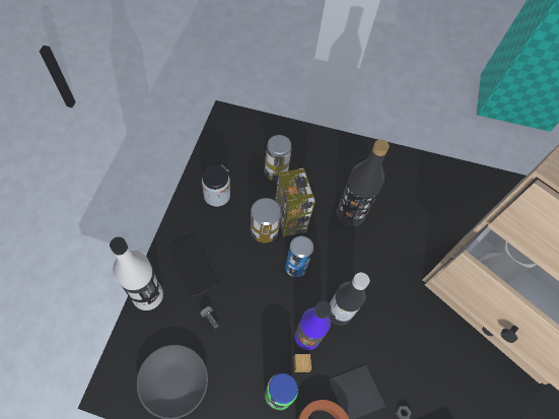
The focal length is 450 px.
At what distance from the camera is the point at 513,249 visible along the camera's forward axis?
0.968 m

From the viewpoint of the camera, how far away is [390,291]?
113.1 cm

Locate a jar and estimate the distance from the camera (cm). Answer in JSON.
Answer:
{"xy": [216, 186], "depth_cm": 112.3}

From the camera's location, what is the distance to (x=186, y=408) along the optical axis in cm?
94.2

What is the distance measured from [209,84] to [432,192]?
1511mm

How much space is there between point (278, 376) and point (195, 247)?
405 millimetres

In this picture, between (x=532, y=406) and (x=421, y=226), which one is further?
(x=421, y=226)

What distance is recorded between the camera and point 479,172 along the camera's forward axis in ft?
4.342

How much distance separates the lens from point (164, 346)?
983mm

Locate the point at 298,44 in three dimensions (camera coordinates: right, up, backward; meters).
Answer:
(0.103, 0.930, -2.598)

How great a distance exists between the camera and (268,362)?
1023 millimetres

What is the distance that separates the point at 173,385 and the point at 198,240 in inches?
14.08

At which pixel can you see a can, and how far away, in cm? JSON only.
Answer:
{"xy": [265, 219], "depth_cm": 107.7}

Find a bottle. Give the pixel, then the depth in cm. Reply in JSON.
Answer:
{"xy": [362, 187], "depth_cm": 104.6}

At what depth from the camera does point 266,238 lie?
3.750ft

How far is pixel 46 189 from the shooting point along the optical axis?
2.031 metres

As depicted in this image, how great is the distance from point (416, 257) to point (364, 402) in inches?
15.22

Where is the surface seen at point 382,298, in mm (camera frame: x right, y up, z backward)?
(249, -218, -1120)
